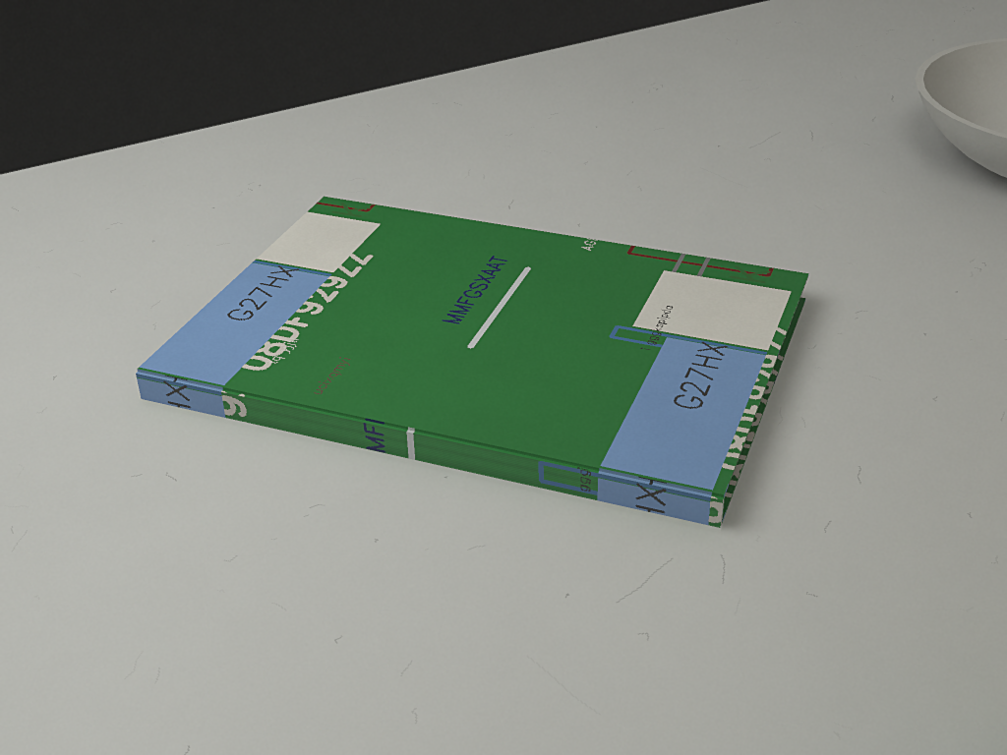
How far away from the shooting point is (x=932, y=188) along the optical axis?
50.5cm

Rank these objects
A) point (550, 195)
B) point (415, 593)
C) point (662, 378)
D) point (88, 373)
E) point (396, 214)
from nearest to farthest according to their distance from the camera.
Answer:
point (415, 593) → point (662, 378) → point (88, 373) → point (396, 214) → point (550, 195)

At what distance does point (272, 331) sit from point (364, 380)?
0.042 m

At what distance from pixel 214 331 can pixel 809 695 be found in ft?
0.697

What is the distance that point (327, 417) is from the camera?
1.231 ft

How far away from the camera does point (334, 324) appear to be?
0.413m

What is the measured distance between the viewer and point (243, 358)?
39.8cm

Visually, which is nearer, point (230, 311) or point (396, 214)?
point (230, 311)

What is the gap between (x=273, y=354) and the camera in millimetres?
399

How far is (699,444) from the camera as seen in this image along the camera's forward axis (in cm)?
35.8

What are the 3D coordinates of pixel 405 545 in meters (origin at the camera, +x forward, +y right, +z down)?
(0.342, -0.025, 0.043)

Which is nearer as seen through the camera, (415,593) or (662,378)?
(415,593)

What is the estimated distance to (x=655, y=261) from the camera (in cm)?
44.2

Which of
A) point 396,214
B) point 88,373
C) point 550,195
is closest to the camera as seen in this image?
point 88,373

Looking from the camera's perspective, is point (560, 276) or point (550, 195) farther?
point (550, 195)

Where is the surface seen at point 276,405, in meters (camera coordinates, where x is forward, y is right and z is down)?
(0.380, -0.065, 0.008)

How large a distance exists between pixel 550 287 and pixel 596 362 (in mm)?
46

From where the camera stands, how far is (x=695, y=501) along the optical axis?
343 millimetres

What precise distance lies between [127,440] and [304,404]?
2.09 inches

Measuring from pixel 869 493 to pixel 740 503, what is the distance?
35 millimetres

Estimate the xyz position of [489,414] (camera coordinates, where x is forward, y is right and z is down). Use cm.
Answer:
(37.1, -0.4, 1.0)

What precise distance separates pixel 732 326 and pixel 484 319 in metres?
0.076

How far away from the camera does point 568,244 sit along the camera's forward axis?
453mm
